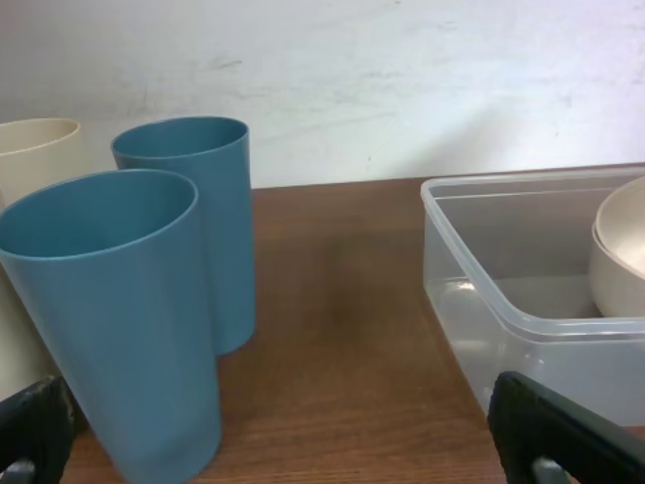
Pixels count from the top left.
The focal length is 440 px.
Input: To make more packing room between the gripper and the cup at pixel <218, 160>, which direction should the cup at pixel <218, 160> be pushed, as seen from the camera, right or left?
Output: left
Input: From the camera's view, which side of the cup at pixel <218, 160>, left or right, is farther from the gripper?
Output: left
